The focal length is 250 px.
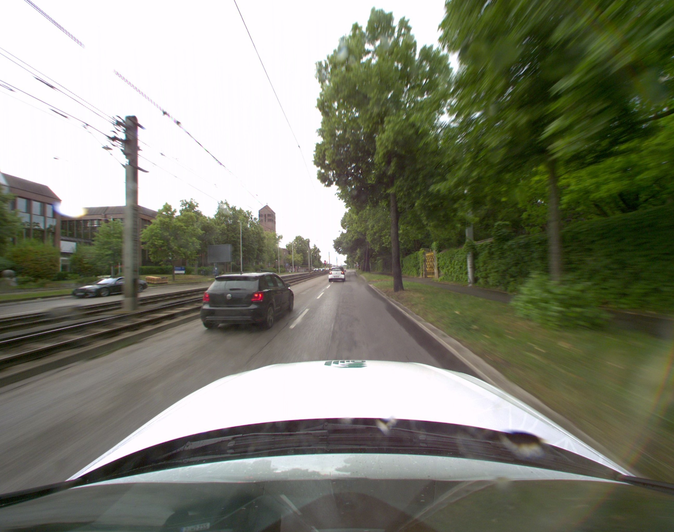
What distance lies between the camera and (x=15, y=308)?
1410 centimetres

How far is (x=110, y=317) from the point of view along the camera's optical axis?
816cm

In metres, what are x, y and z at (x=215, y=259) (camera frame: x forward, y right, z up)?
(40.32, -20.22, 0.82)

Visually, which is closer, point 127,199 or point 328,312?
point 328,312

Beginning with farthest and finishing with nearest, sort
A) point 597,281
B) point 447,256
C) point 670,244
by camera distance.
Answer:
point 447,256
point 597,281
point 670,244

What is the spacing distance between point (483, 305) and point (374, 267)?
5985cm

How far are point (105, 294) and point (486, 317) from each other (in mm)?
25390

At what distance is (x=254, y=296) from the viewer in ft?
17.9

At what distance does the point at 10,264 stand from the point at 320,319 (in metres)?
30.9

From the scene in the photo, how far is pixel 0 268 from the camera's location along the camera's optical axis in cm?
2071

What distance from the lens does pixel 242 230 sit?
52.5 m

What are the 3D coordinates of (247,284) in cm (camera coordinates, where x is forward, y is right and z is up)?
(553, -206, -43)

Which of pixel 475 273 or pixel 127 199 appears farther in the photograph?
pixel 475 273

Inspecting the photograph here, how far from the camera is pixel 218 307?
5.22 m

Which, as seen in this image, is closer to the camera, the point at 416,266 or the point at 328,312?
the point at 328,312

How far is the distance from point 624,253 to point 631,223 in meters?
0.80

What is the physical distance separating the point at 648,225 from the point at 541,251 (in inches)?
132

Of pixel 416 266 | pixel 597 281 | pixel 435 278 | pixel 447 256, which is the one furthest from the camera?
pixel 416 266

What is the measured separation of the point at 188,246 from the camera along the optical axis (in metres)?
31.7

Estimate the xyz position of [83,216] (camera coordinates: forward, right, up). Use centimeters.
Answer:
(3945, -4045, 746)

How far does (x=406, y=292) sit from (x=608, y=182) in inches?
436

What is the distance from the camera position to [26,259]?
22.1 metres

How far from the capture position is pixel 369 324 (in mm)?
6578
